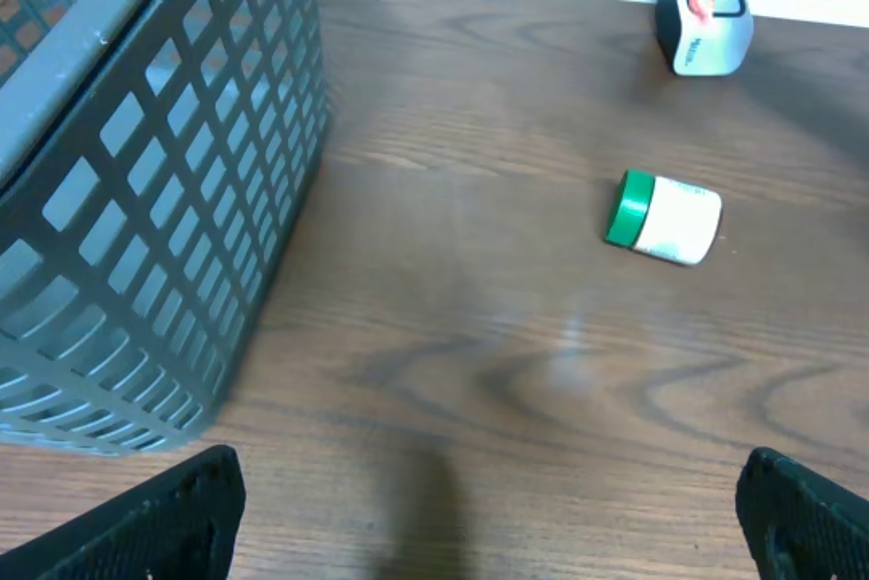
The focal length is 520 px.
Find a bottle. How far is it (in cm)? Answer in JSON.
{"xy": [702, 45], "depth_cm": 60.6}
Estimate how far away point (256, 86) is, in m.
0.318
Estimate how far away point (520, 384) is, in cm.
41.0
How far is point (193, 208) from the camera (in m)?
0.267
